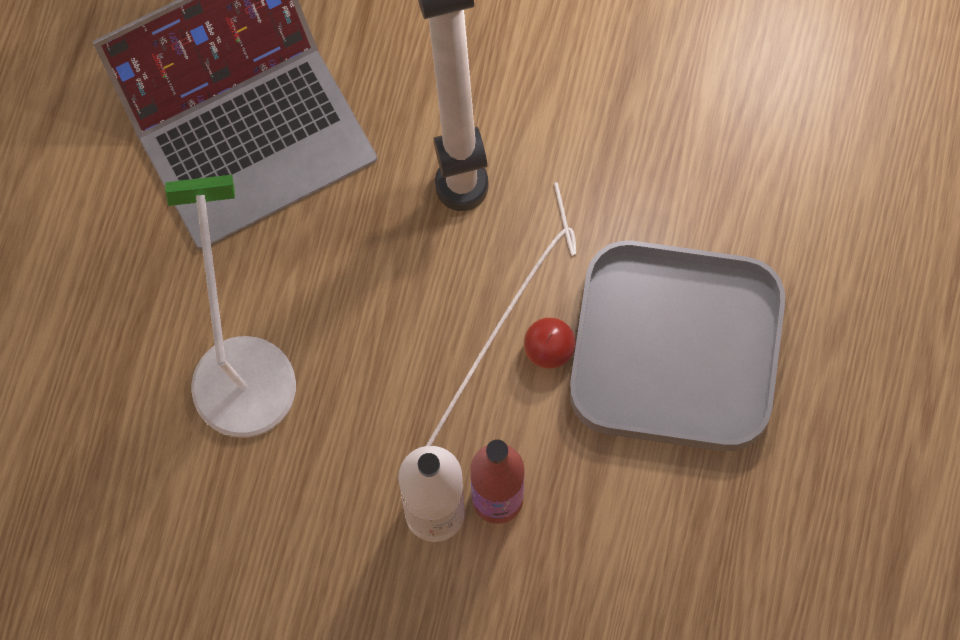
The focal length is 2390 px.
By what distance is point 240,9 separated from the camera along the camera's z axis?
11.886ft

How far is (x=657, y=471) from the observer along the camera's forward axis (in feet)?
11.598

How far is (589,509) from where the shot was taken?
3519 millimetres

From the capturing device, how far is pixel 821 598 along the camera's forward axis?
347.8cm

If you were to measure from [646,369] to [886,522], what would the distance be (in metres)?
0.419

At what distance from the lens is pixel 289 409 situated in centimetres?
355.8

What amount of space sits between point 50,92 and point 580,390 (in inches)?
37.40

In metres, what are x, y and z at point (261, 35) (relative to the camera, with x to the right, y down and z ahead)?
(-0.335, -0.436, 3.664)

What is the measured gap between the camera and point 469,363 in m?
3.586

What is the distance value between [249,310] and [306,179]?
222mm

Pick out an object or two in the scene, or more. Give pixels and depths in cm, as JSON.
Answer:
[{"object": "bottle", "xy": [497, 482], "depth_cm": 331.2}]

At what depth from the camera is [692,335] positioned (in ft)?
11.785

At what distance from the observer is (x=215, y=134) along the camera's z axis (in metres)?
3.682

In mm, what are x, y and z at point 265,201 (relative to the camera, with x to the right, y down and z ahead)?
(-328, -181, 3650)

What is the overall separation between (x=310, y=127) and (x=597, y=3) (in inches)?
19.44
